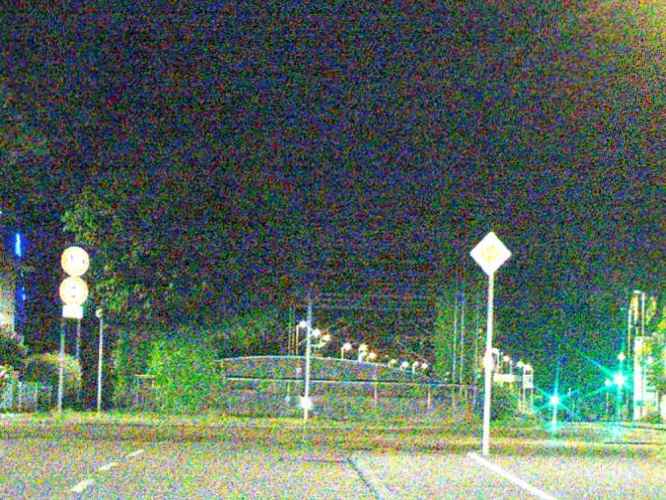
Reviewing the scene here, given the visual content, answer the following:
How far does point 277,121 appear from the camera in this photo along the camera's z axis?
3042 inches

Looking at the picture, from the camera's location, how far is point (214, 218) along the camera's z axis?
7477cm

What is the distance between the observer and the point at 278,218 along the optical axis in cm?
7580

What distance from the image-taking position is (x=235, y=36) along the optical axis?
3040 inches

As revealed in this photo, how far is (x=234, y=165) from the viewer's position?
248 ft

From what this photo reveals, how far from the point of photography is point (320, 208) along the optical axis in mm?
77688
